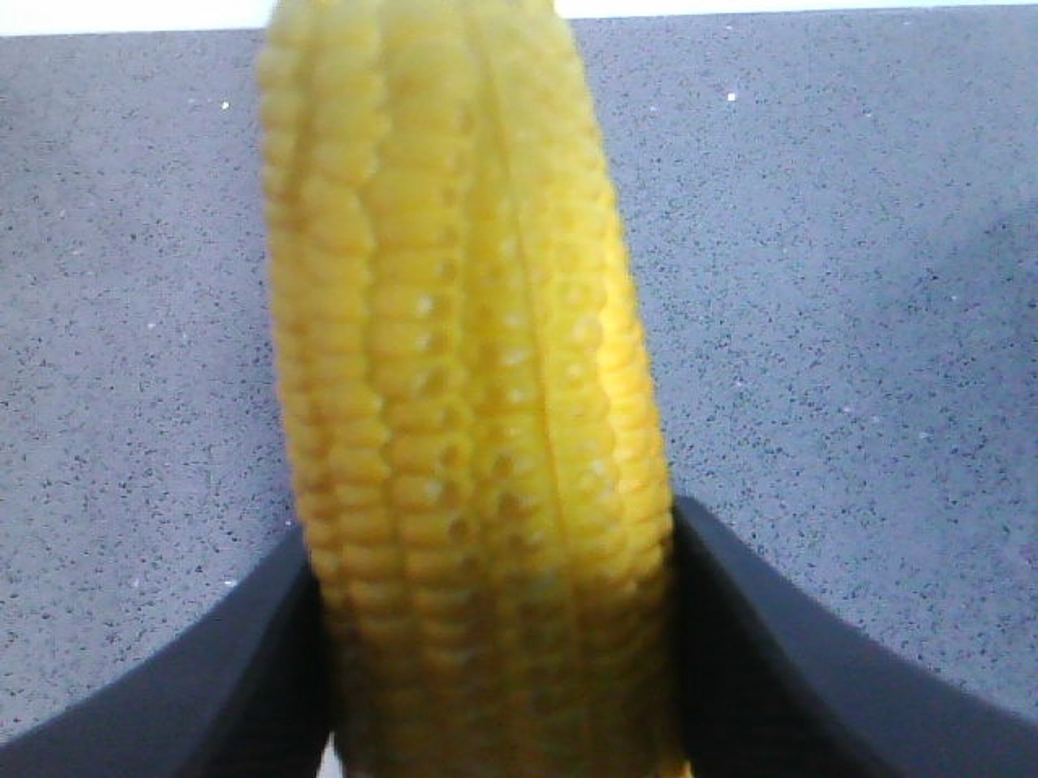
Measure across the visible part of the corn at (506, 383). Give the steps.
Real span ≈ 4.4 cm
Opposite edges: (285, 418), (645, 362)
Span in the image = sqrt((645 - 285)^2 + (418 - 362)^2) = 364 px
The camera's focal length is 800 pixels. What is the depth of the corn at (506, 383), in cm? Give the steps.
Distance from the camera = focal length * real span / span in the image = 800 * 4.4 / 364 = 9.7 cm
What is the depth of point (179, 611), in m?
0.351
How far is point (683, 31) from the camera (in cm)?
48.6
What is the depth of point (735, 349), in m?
0.412
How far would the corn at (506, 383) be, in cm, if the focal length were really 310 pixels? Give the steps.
Distance from the camera = focal length * real span / span in the image = 310 * 4.4 / 364 = 3.7 cm
